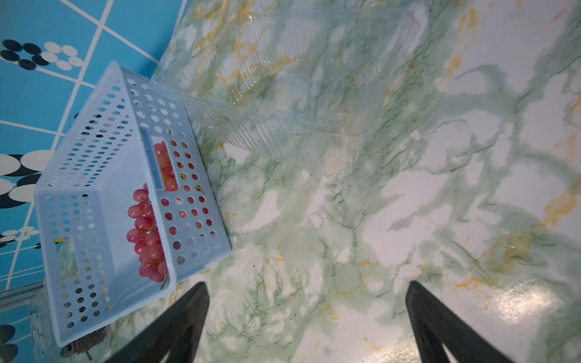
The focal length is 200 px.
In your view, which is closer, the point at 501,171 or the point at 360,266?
the point at 501,171

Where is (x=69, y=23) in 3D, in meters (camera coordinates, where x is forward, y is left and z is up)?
(0.279, 0.320, 0.197)

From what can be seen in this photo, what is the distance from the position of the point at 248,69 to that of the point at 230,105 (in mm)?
48

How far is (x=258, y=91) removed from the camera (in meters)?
0.244

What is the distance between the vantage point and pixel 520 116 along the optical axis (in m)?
0.146

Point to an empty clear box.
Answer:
(298, 126)

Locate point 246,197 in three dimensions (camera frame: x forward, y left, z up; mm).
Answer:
(250, 68, -23)

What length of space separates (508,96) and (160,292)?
1.083 ft

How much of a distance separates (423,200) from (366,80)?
11.4 centimetres

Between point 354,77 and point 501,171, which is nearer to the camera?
point 501,171

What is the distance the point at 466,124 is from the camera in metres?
0.160

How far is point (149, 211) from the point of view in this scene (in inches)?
11.19

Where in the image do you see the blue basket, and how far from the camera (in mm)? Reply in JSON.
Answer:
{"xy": [103, 176], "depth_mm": 389}

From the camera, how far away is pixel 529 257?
143mm

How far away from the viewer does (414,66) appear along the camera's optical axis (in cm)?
17.5

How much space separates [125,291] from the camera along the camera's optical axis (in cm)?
36.3

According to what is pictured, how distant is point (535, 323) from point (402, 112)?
0.563 ft

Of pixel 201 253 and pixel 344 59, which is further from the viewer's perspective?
pixel 201 253

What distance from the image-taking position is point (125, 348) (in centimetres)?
6.2
